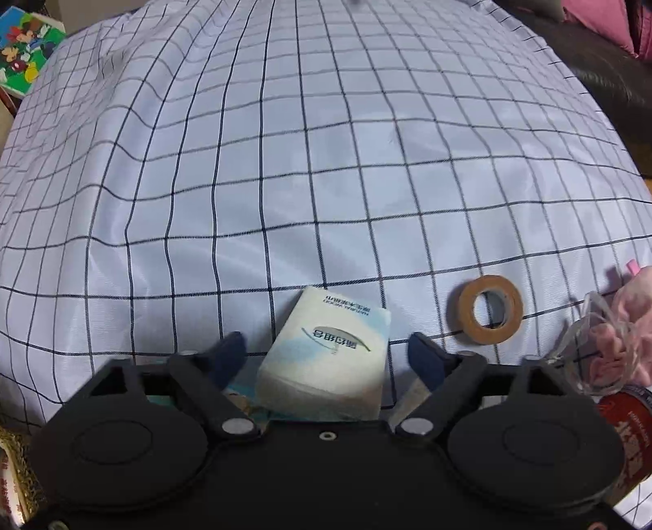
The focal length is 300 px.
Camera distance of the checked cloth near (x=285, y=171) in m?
I'd say 0.207 metres.
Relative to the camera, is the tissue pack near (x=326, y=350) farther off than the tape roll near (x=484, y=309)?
No.
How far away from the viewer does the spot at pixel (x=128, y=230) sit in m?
Around 0.189 metres.
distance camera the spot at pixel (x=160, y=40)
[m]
Around 0.231 metres.
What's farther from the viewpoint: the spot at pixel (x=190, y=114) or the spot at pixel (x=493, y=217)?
Probably the spot at pixel (x=190, y=114).
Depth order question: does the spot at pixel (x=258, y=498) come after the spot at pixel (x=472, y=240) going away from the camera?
No.
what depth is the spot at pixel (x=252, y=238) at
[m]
Depth: 0.194 metres.
